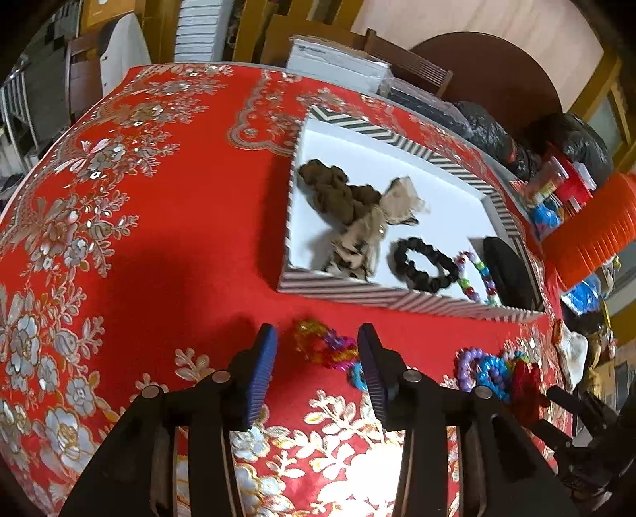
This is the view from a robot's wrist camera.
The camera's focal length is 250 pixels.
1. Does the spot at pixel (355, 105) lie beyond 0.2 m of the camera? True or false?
true
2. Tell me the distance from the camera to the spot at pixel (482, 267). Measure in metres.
approx. 0.239 m
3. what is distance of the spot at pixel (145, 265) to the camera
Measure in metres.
approx. 0.139 m
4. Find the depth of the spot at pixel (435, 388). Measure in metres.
approx. 0.068 m
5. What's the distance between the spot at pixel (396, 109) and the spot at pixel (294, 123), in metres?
approx. 0.301 m
